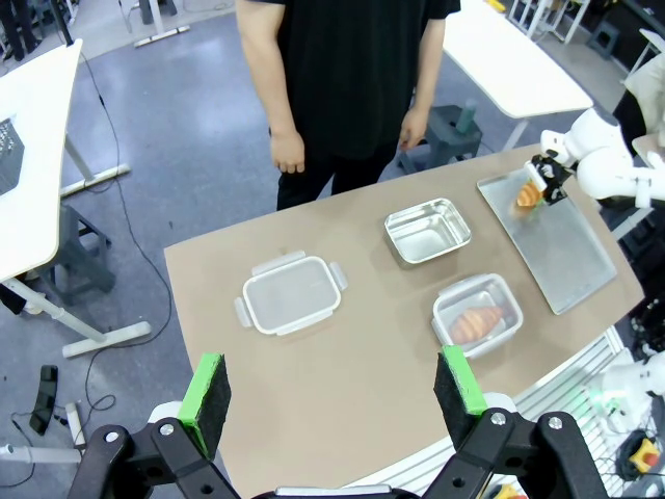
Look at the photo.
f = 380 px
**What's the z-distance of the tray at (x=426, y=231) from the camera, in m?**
Somewhere near 0.88 m.

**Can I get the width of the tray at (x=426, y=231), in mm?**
125 mm wide.

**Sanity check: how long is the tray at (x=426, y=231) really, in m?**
Looks like 0.18 m.

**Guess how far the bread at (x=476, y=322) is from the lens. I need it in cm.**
Roughly 74 cm.

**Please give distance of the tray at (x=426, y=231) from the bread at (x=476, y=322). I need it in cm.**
Estimated: 25 cm.

